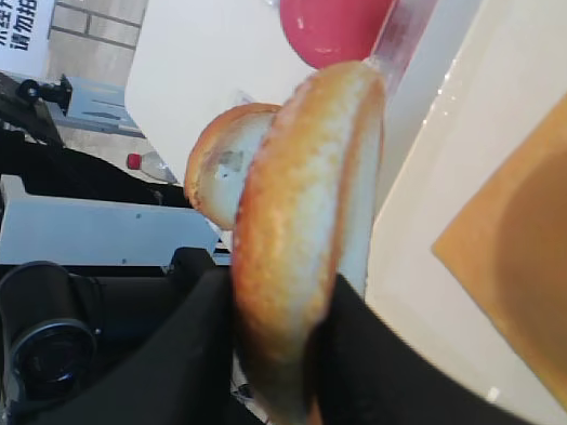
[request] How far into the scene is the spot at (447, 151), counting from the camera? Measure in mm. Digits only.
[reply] 305
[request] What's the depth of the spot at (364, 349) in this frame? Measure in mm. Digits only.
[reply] 85
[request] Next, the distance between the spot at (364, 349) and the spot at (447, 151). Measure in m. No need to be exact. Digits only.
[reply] 0.24
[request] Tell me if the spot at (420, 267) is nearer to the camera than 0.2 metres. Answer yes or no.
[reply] no
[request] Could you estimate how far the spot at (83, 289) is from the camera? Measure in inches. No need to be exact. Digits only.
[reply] 18
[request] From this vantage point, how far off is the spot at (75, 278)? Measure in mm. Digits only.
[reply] 469
